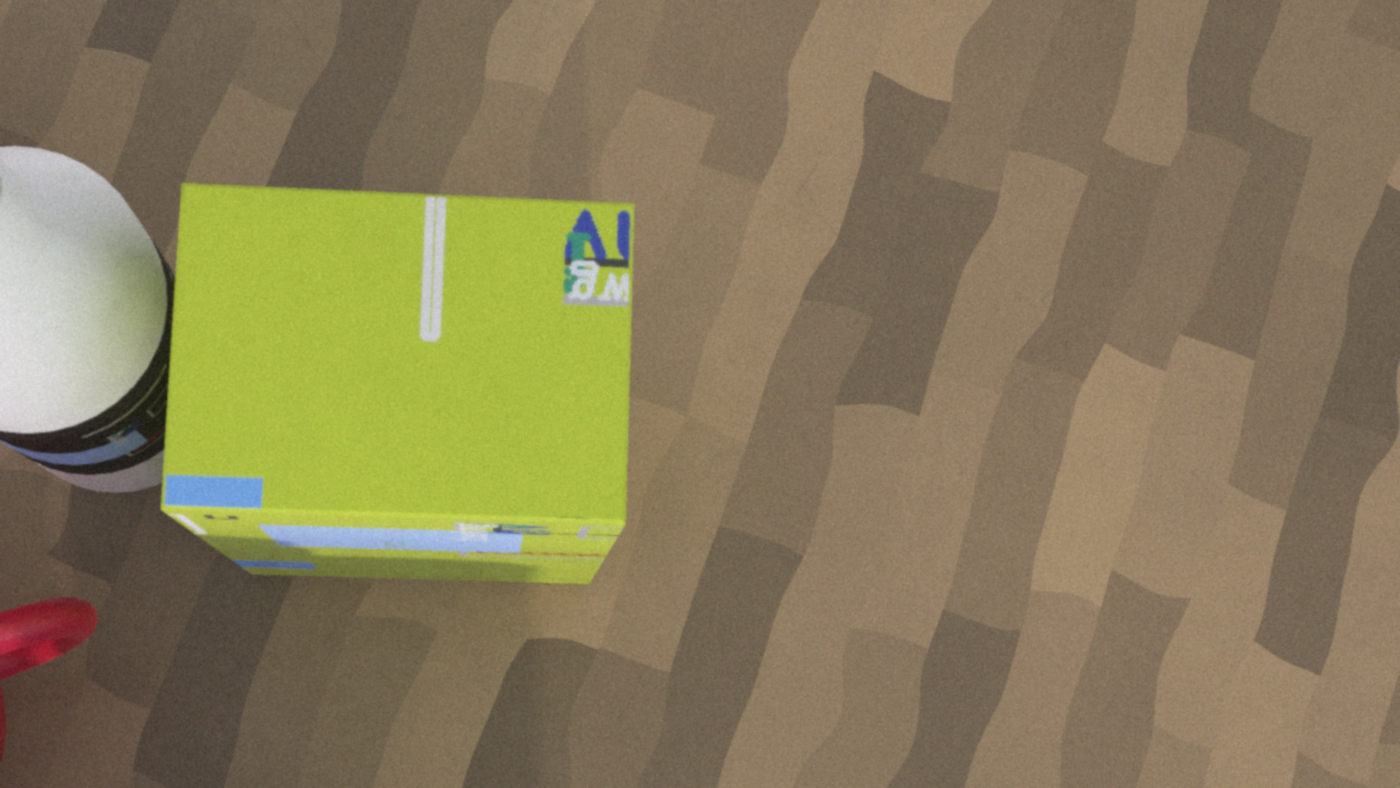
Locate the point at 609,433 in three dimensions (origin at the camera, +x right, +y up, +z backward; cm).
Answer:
(-1.9, -0.8, -43.8)

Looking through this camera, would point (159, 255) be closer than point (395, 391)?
No

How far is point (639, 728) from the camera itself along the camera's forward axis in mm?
594

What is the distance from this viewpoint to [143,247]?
0.46 m

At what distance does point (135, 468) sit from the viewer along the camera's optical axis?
0.56 metres

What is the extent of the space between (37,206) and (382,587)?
0.20 metres

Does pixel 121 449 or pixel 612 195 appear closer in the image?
pixel 121 449

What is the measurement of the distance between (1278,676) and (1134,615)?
0.149ft

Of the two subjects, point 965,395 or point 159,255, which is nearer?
point 159,255

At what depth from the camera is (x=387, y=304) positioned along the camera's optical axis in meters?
0.44

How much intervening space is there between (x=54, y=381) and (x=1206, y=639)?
1.099 ft

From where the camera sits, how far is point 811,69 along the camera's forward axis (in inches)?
24.82

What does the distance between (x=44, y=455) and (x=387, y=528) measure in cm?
11.1

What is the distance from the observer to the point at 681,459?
0.61 meters

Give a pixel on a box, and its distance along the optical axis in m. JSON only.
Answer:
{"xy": [400, 382], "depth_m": 0.436}

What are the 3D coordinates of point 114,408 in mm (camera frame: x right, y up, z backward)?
(-133, -3, -484)

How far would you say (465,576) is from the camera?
581 mm

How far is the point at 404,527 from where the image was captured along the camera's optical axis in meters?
0.45
